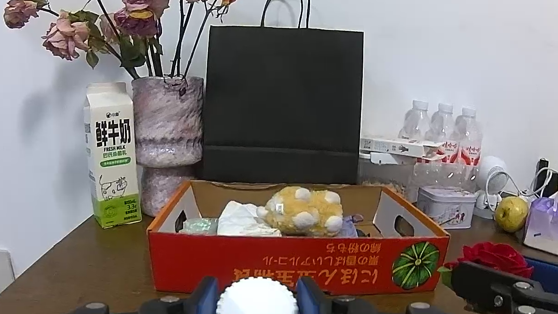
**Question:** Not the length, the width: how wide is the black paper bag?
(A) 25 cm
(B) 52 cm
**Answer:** (A)

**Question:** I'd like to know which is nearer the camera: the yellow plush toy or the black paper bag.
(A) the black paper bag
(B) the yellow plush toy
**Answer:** (B)

